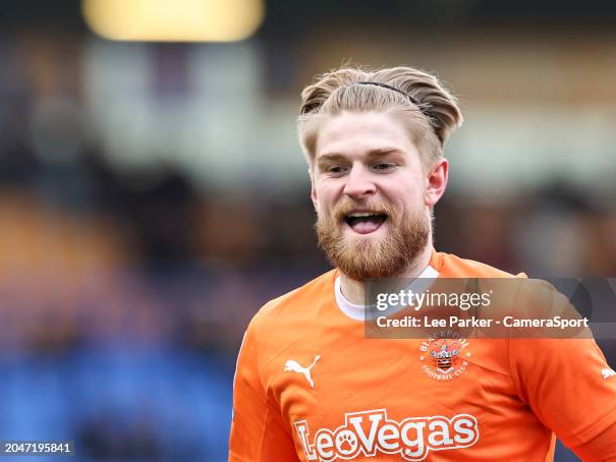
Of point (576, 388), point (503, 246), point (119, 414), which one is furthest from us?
point (503, 246)

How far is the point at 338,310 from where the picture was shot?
18.9ft

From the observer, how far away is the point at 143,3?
19.1 metres

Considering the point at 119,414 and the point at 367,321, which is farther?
the point at 119,414

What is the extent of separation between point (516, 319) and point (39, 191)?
12.4 meters

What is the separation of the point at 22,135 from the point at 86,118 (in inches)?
27.2

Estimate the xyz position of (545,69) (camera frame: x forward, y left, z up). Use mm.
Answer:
(19140, -2241, 1524)

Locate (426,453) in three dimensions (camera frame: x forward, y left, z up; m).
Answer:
(5.17, -0.30, -0.57)

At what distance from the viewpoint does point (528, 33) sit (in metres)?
19.1

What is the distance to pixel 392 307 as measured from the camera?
5.53 metres

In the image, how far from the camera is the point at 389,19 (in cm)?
1928

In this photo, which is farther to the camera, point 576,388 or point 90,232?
point 90,232

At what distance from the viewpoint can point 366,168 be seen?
5.36 meters

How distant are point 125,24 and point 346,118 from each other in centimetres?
1374

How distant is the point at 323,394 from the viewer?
5449 millimetres

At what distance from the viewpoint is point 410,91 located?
5.75 meters

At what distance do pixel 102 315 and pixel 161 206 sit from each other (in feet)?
7.13

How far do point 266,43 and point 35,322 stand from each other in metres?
4.99

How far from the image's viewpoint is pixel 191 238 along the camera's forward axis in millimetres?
16844

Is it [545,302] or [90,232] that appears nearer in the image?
[545,302]

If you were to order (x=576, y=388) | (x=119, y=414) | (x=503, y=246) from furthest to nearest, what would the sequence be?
(x=503, y=246)
(x=119, y=414)
(x=576, y=388)

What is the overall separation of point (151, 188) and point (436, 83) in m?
11.4

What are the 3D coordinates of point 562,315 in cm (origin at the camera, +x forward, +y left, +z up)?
(522, -66, -22)
